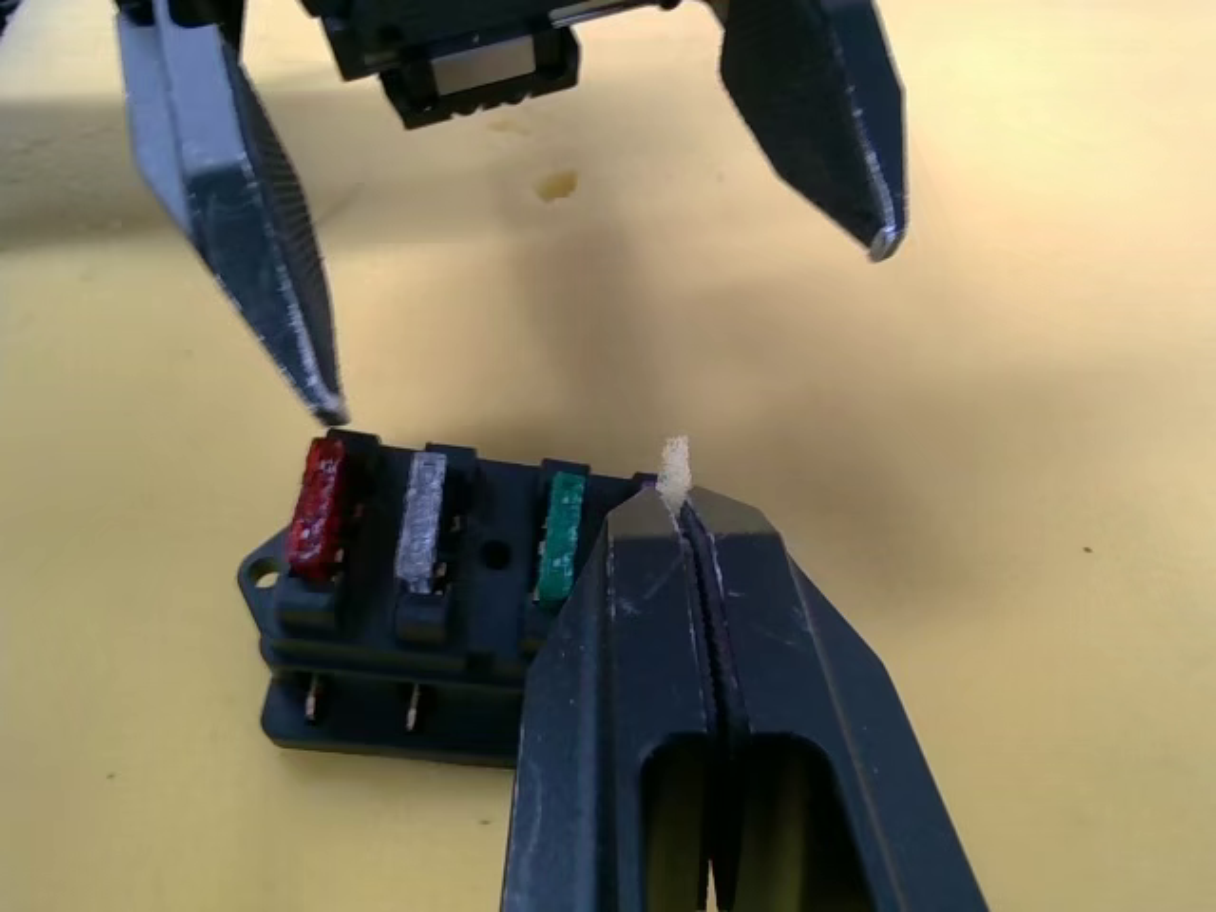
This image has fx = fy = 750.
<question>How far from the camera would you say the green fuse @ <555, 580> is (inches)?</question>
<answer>~4.4 inches</answer>
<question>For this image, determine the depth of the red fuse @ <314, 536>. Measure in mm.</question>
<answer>~108 millimeters</answer>
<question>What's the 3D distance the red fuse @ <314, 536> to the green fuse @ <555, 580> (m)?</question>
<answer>~0.036 meters</answer>
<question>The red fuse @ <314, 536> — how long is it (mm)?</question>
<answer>~22 millimeters</answer>
